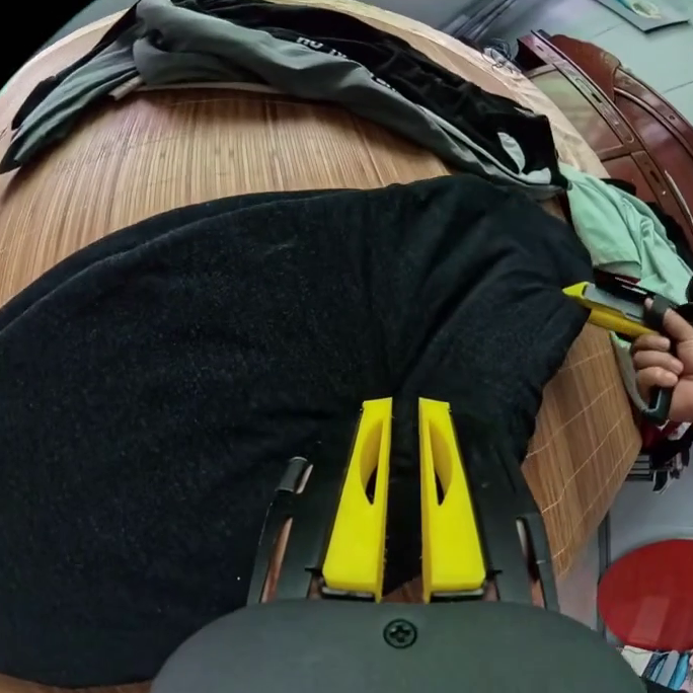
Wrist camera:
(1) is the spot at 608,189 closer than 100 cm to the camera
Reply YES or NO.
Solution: YES
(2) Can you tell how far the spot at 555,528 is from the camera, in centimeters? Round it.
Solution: approx. 24 cm
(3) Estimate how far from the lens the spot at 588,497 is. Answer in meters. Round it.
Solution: approx. 0.29 m
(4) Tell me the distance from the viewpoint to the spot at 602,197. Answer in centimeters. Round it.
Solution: approx. 48 cm
